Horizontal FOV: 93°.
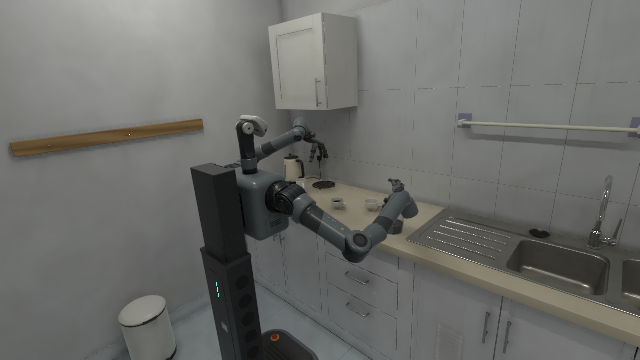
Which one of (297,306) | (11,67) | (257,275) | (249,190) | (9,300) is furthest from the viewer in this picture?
(257,275)

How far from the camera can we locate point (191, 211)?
2153 millimetres

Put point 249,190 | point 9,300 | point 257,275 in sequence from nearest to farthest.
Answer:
point 249,190 → point 9,300 → point 257,275

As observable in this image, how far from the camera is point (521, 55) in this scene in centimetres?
142.9

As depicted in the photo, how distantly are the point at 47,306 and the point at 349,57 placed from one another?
7.377ft

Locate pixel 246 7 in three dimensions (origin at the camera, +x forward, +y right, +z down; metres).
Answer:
(2.190, -0.525, -1.233)

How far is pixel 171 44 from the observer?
187.8 cm

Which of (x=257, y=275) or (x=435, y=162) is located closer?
(x=435, y=162)

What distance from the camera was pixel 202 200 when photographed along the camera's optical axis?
1.160m

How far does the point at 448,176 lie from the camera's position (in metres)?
1.819

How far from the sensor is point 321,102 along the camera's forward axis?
1.916m

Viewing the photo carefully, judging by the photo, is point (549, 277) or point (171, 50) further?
point (171, 50)

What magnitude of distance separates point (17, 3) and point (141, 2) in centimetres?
53.8

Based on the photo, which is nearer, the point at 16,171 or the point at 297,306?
the point at 16,171

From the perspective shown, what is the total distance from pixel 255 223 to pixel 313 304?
1185mm

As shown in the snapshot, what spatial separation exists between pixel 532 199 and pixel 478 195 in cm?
25.4

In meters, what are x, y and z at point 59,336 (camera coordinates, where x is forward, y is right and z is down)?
(1.719, -1.461, 0.877)

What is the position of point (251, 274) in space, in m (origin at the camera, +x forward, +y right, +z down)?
(1.222, -0.273, 0.377)

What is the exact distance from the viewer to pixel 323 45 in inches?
71.03

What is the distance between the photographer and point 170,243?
2.084m

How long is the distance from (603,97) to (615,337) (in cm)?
92.9

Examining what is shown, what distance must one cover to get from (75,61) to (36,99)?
0.262 meters

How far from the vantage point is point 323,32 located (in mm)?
1787
